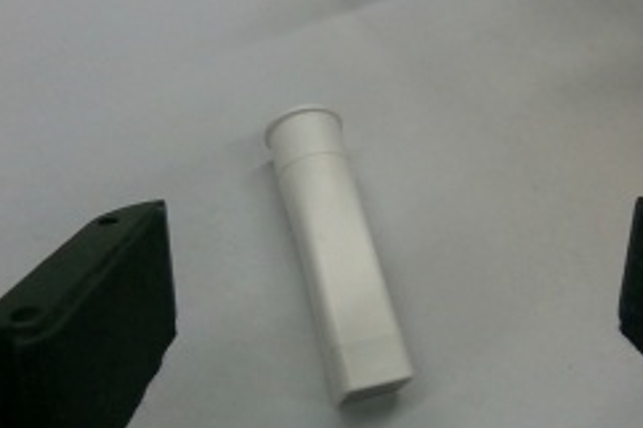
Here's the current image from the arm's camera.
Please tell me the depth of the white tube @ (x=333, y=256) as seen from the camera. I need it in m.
Approx. 0.166 m
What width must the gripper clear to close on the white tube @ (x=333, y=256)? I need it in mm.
Approx. 22 mm
